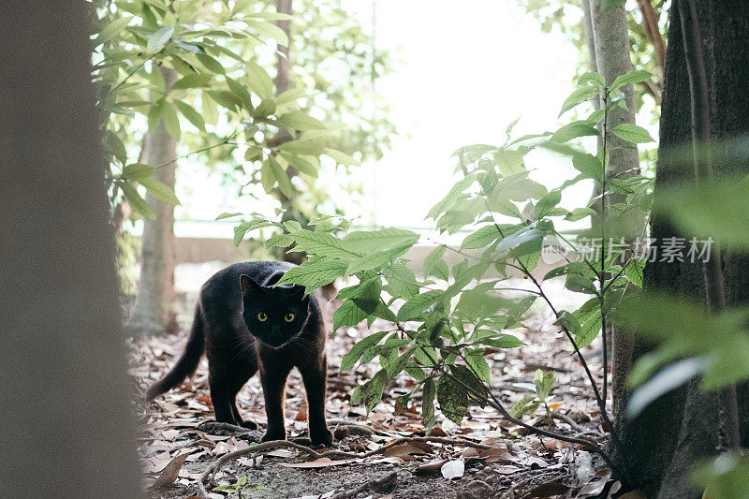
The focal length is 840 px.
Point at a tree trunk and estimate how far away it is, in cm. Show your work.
Position in the image: (157, 239)
Endpoints: (152, 334), (167, 68)
Apparent size = √((167 - 152)² + (334 - 68)²) = 266 px
Real size ≈ 72.4 cm
Distance from the camera = focal length · real size / apparent size = 840 · 72.4 / 266 = 228.6 cm
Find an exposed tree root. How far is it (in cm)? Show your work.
Position in the image: (324, 453)
Endpoints: (200, 476), (490, 447)
Apparent size = √((490 - 200)² + (476 - 447)²) = 291 px
Real size ≈ 40.0 cm
Distance from the camera = focal length · real size / apparent size = 840 · 40.0 / 291 = 115.5 cm
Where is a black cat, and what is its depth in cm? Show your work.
Position in the image: (257, 345)
Endpoints: (221, 271), (313, 443)
Apparent size = √((313 - 221)² + (443 - 271)²) = 195 px
Real size ≈ 31.7 cm
Distance from the camera = focal length · real size / apparent size = 840 · 31.7 / 195 = 136.6 cm
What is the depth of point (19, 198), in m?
0.74
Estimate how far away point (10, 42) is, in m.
0.75
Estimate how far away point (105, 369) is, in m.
0.76
